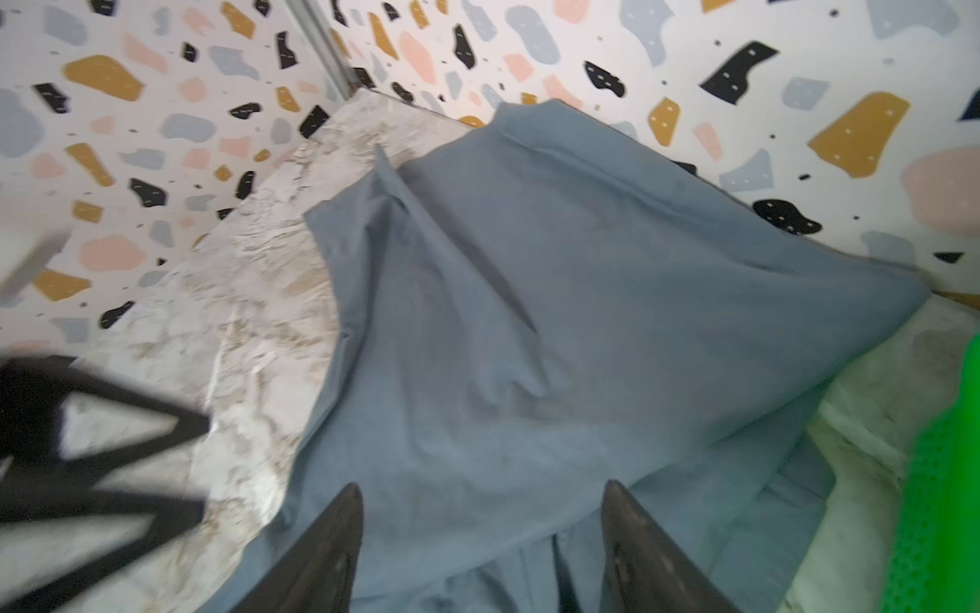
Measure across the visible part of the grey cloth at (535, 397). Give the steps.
Physical span ≈ 37.7 cm
Endpoints: (337, 344), (826, 475)
Apparent span = √((826 − 337)² + (475 − 344)²) = 506 px
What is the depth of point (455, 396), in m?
0.28
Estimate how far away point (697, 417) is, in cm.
23.6
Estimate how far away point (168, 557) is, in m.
0.29
